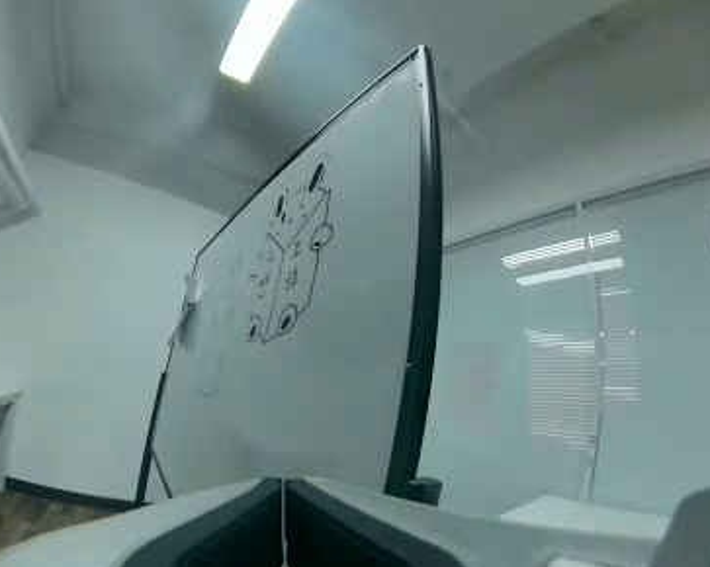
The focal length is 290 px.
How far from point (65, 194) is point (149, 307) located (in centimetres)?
115.4

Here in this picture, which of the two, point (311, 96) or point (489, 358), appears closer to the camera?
point (489, 358)

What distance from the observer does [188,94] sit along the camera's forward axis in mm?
2191

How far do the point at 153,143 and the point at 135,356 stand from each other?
75.12 inches

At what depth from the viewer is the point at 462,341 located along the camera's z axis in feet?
6.259

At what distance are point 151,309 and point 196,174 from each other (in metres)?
1.318

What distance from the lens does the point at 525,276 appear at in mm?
1779

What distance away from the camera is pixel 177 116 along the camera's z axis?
7.783ft

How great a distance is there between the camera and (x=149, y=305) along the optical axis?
1819mm

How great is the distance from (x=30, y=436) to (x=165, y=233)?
184.1 centimetres

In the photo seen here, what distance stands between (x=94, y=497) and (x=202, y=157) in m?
3.013

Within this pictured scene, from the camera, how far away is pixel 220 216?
7.781 ft

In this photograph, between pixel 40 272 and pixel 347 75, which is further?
pixel 347 75

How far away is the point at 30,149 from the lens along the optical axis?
4.757 ft

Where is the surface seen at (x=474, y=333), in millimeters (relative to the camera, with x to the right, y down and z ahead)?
(766, 297, 1876)

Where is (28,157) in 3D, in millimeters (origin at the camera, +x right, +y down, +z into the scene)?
(-2440, -1176, 1417)

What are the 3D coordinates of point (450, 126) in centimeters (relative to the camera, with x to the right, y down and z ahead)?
(83.2, -132.1, 245.3)

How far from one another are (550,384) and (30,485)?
3.333 m

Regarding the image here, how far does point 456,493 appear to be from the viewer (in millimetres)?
1475

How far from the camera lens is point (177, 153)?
2320mm

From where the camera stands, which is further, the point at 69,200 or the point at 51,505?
the point at 69,200
